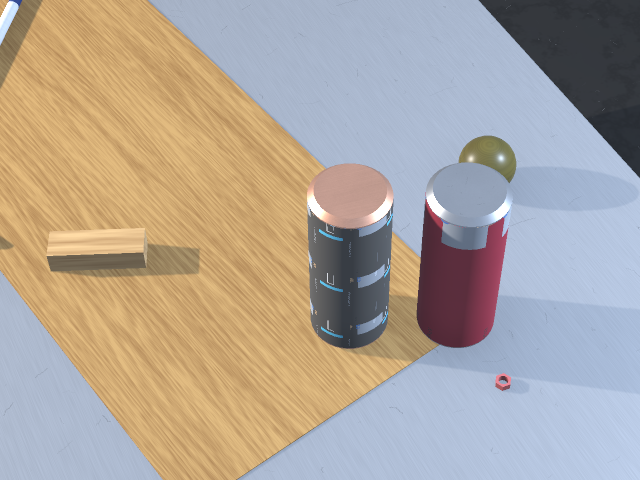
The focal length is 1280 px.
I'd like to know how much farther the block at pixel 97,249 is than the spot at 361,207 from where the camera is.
13.3 centimetres
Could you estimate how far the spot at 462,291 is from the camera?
81.3 centimetres
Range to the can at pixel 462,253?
78.4 centimetres
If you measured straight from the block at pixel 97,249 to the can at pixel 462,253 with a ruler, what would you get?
27.2 centimetres
